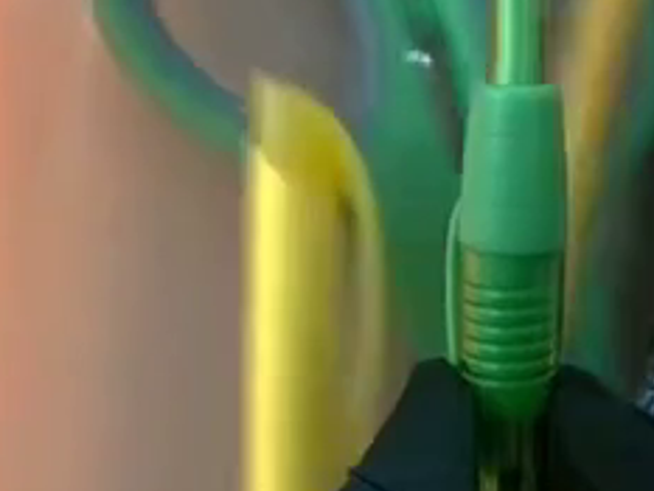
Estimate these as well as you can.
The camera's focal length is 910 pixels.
Estimate the camera's range to the surface at (284, 119). (Unit: cm) -> 11.9 centimetres
Estimate the camera's range to the surface at (239, 245). (Unit: cm) -> 13.7 centimetres
Estimate the camera's range to the green pen at (506, 194). (Unit: cm) -> 9.1 centimetres
Estimate the camera's range to the surface at (29, 422). (Unit: cm) -> 13.5 centimetres
